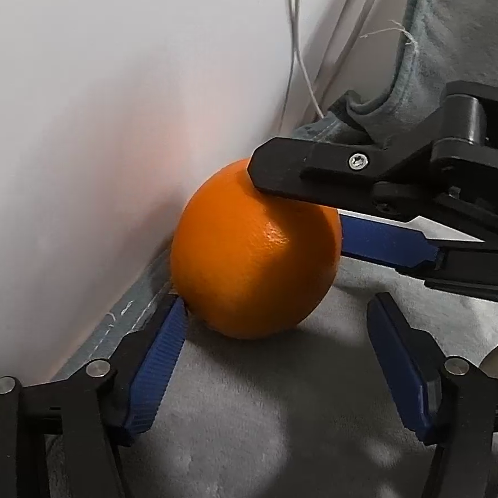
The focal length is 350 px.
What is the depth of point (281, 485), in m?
0.092
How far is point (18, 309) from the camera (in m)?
0.076
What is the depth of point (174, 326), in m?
0.106
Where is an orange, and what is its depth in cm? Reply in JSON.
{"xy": [254, 260], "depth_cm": 11.0}
